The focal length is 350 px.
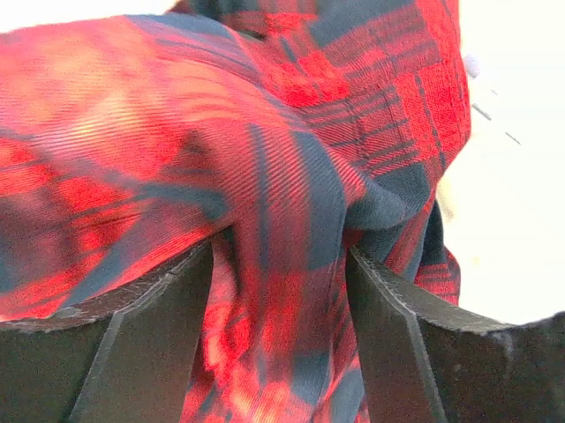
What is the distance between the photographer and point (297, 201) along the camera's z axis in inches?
4.80

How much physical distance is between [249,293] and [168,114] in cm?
7.4

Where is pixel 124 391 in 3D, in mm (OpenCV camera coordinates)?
(-36, 39, 74)

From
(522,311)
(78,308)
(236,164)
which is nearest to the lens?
(78,308)

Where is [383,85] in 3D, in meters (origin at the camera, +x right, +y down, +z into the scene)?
(0.043, -0.056, 0.156)

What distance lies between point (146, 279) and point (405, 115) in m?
0.125

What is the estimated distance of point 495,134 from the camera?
0.905 feet

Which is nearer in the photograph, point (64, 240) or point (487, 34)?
point (64, 240)

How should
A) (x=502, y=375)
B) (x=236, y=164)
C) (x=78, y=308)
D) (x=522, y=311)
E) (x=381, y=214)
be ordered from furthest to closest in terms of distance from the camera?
(x=522, y=311)
(x=381, y=214)
(x=236, y=164)
(x=78, y=308)
(x=502, y=375)

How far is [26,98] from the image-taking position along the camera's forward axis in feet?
0.446

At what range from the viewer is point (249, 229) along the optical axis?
0.125 meters

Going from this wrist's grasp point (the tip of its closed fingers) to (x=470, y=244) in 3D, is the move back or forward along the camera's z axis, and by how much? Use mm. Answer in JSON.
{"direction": "forward", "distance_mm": 125}

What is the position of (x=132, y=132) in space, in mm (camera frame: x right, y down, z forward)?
(-59, -29, 129)

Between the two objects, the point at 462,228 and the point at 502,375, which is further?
the point at 462,228

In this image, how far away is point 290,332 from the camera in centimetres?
13.9

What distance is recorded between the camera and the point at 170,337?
101 mm

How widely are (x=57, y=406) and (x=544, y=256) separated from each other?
0.319 m

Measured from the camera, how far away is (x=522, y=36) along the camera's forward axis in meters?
0.270

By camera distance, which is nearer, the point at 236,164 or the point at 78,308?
the point at 78,308

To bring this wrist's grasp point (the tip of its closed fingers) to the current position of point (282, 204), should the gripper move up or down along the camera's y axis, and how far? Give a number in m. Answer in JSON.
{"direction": "up", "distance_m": 0.021}

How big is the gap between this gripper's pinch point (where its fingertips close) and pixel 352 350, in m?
0.056

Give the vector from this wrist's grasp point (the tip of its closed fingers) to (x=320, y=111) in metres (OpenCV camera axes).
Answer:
(0.020, -0.063, 0.009)

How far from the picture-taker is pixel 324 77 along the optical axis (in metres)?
0.161

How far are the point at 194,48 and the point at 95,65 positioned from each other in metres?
0.040

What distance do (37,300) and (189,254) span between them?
8.4 cm

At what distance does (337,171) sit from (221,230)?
5.1cm

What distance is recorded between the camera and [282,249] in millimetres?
128
